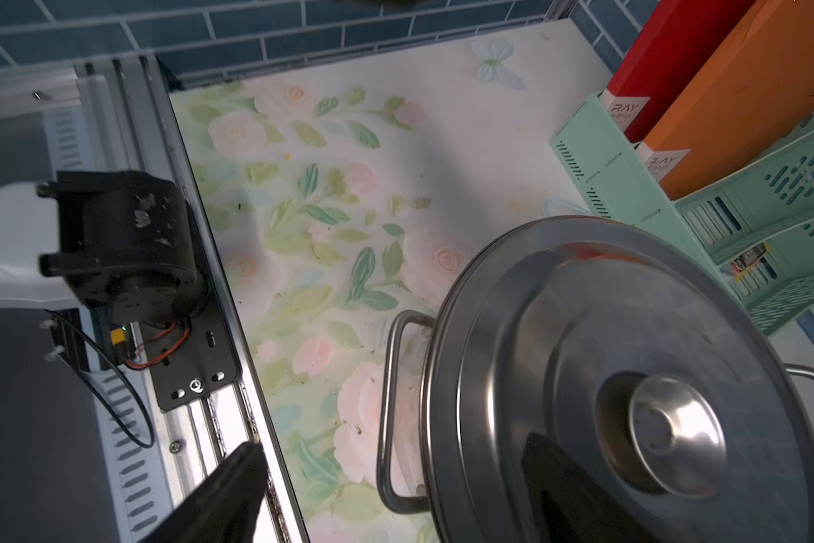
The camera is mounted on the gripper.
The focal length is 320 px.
How distant is the metal rail located at 202,418 from the gripper fingertips, in mm? Digits only.
=> 283
